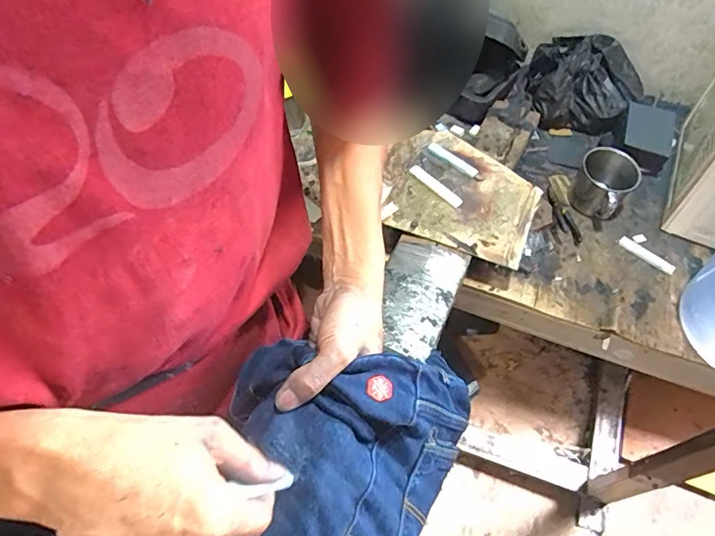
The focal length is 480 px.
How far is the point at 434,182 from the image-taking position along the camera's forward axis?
66.4 centimetres

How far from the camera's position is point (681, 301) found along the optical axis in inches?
24.21

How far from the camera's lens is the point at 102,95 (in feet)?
0.695

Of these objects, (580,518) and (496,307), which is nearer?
(496,307)

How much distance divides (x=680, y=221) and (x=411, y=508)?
1.827 feet

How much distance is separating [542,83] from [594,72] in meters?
0.083

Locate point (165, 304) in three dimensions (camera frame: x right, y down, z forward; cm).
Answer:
(-11.5, 2.2, 30.3)

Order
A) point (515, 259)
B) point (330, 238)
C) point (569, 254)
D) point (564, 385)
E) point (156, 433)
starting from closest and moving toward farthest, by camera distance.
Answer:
1. point (156, 433)
2. point (330, 238)
3. point (515, 259)
4. point (569, 254)
5. point (564, 385)

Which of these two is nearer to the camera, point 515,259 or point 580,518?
point 515,259

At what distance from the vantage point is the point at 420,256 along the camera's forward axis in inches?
23.95

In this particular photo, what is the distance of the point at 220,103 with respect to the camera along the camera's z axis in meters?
0.256

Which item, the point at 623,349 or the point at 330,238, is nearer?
the point at 330,238

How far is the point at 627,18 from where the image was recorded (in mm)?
835

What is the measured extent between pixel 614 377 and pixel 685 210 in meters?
0.838

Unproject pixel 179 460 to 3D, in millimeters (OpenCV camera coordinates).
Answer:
(-99, 108, 282)

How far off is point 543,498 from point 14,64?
4.608 feet

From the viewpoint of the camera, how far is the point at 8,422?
28.1cm

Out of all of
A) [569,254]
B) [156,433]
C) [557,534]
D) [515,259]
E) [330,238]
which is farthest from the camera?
[557,534]

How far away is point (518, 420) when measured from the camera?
1.347m

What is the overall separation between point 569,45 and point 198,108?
2.340ft

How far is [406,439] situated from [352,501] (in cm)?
6.5

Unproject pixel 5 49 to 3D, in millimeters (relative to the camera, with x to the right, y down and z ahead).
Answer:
(-123, -77, 182)

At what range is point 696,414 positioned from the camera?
1229 millimetres
